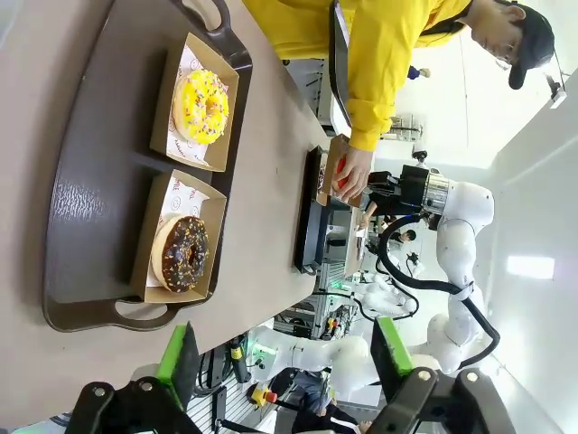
**How far is the point at column 314, row 229 away from the yellow donut located at column 200, row 106 (centimeters)? No need to be exact. Reply in plain English.**
My estimate is 76cm.

**Which of the point at column 522, row 376 and the yellow donut located at column 200, row 106 is at the greater distance from the camera? Reply in plain English.**
It's the point at column 522, row 376.

**What distance is the point at column 314, row 229 from the camera at (centimeters)? No need to be exact. Reply in plain English.**
Estimated at 106cm.

**What's the distance from my viewpoint to the point at column 245, row 317 (centimeters)? No need to be exact. Reply in plain English.**
Roughly 64cm from the viewpoint.

**From the point at column 245, row 317, how far is the point at column 522, row 376 (centimeters)? No need to be exact. Reply in plain English.**
roughly 297cm

